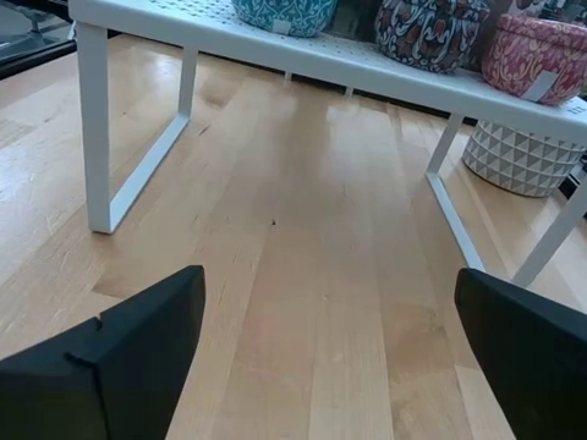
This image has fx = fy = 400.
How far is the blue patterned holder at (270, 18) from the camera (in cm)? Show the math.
Physical size ≈ 5.0 cm
Edges: (240, 18), (330, 18)
Size in the image = 330 − 240 = 90 px
Depth = focal length × physical size / size in the image = 400 × 5.0 / 90 = 22.2 cm
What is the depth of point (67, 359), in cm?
5.9
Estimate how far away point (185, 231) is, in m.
0.306
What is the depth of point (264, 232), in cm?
32.7
